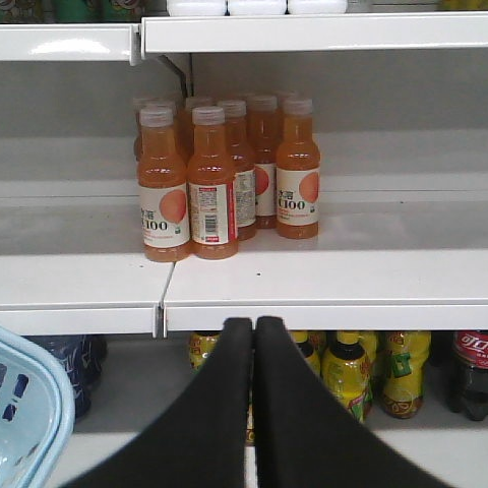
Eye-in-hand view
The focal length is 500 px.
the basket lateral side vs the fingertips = Left
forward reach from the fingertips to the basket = 197 millimeters
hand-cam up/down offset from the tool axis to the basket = 170 millimeters down
